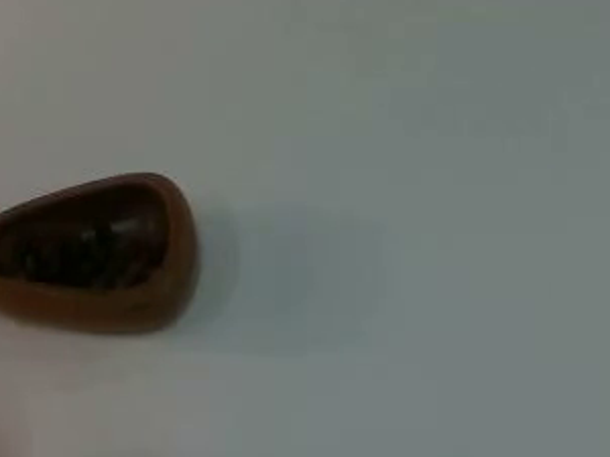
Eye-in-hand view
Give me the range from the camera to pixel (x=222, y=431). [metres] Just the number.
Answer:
0.468
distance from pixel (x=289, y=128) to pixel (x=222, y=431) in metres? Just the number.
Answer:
0.169
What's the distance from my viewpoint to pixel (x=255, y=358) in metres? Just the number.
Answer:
0.490
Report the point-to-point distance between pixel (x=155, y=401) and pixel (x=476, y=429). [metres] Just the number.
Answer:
0.124
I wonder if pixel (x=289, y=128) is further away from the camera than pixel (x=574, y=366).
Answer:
yes
